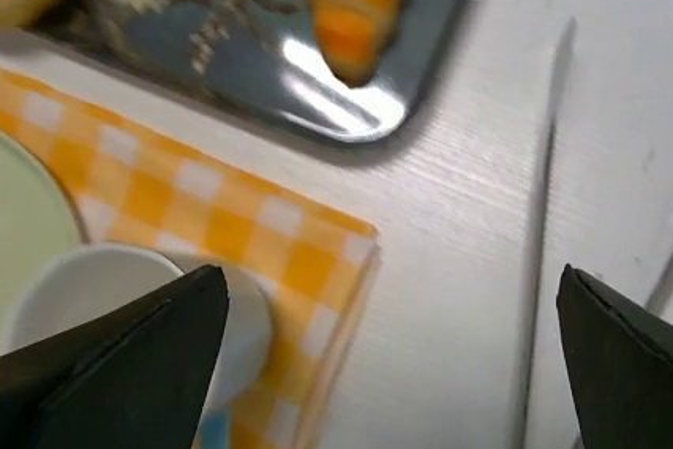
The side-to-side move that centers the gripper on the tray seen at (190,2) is 4.9 inches left.
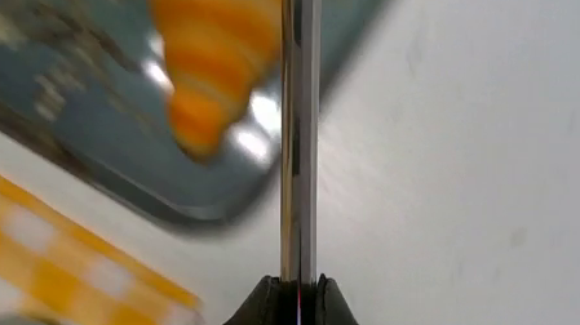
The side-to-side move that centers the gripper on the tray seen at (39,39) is 6.0 inches left.
